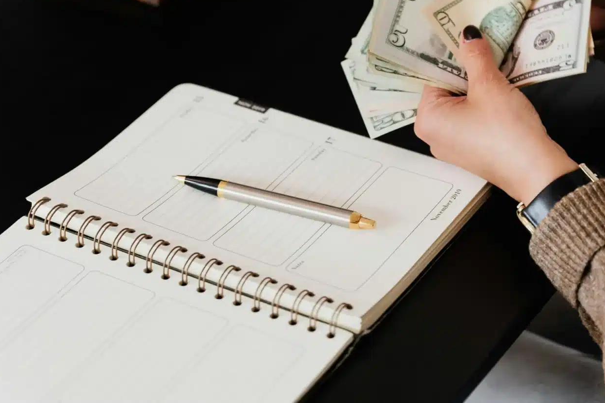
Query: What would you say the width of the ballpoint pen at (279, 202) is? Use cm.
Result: My estimate is 0.9 cm.
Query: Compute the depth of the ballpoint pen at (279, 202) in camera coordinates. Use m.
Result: Roughly 0.844 m.
